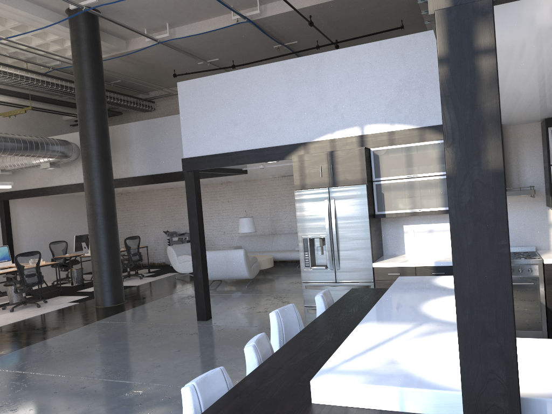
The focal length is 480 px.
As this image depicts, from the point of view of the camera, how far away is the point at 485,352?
1411 millimetres

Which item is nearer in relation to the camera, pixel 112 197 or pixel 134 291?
pixel 112 197

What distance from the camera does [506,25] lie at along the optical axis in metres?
1.88

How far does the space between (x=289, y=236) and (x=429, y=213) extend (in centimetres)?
725

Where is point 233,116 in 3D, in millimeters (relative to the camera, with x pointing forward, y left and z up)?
(6615, 586, 1352)

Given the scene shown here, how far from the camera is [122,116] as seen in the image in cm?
1466

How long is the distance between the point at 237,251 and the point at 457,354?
745 centimetres

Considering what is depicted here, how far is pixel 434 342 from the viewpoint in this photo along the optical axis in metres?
2.21

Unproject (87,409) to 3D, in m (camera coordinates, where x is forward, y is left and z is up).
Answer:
(4.15, 1.64, -1.69)

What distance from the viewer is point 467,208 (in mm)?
1407

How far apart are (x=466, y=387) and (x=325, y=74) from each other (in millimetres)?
5173

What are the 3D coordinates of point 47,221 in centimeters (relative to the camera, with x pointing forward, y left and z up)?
(1292, 619, -20)

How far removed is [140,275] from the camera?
12.5 metres

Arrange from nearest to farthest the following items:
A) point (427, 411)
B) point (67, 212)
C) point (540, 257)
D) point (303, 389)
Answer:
point (427, 411), point (303, 389), point (540, 257), point (67, 212)

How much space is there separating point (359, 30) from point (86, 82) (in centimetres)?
575

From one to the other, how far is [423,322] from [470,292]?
47.3 inches

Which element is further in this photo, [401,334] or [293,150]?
[293,150]

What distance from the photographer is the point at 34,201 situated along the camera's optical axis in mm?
12586

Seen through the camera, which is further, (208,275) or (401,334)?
(208,275)

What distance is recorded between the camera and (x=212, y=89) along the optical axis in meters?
6.72

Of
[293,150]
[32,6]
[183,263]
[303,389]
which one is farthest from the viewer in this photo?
[183,263]

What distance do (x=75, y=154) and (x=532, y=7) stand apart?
30.5 feet

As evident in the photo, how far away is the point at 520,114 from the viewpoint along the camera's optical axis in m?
4.46
